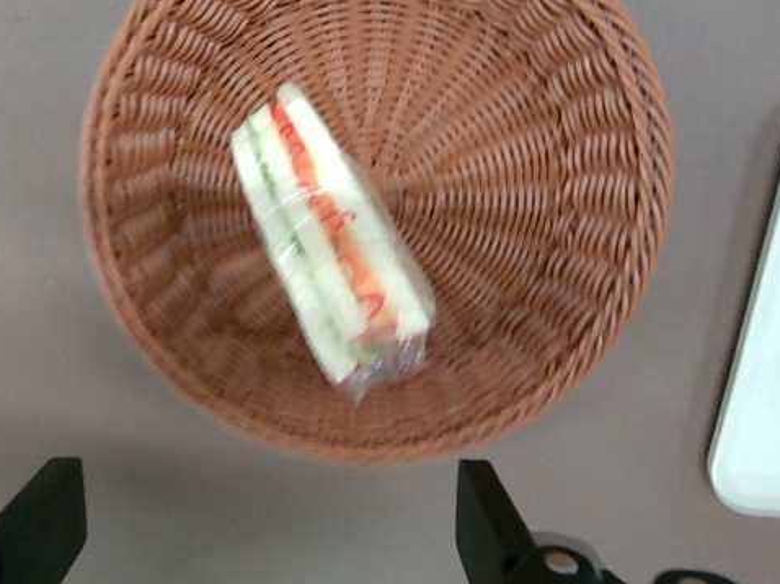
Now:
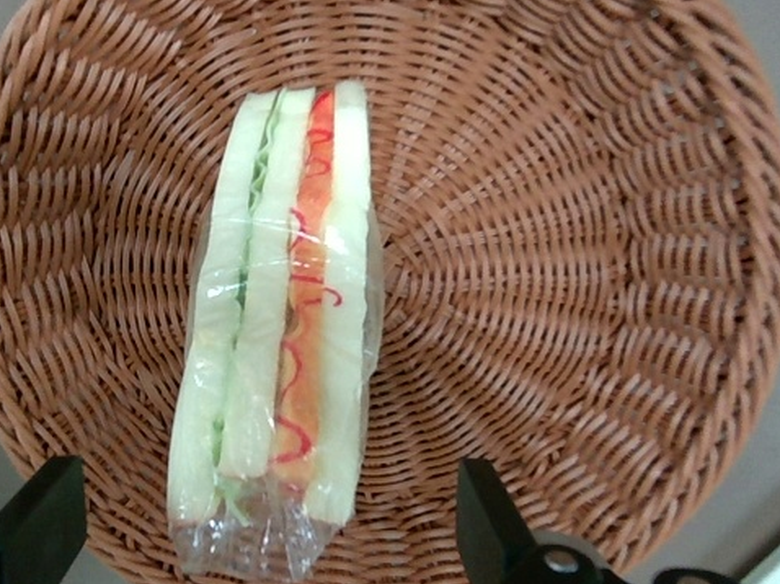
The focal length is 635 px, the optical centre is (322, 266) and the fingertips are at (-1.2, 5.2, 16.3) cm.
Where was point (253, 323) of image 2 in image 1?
[314, 258]
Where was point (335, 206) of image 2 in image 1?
[318, 165]
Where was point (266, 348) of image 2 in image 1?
[328, 265]
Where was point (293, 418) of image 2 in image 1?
[365, 291]
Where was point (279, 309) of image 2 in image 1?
[324, 241]
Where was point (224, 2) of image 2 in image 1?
[222, 34]
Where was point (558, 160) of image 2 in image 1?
[491, 69]
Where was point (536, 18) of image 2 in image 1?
out of view
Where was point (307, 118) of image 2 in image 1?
[273, 124]
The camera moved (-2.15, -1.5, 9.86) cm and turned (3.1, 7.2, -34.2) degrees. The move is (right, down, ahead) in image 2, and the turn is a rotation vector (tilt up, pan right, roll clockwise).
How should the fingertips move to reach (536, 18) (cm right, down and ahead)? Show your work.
Same point in image 1: out of view, so can't triangulate
Depth ≈ 22.8 cm
Right of the camera = (x - centre x) * depth / focal length = (536 - 322) * 22.8 / 635 = 7.7 cm
Down from the camera = (y - centre y) * depth / focal length = (18 - 266) * 22.8 / 635 = -8.9 cm
Offset = (right, down, depth) - fingertips = (7.7, -8.9, 22.8) - (-1.2, 5.2, 16.3) = (8.9, -14.1, 6.5) cm
Between the fingers? no
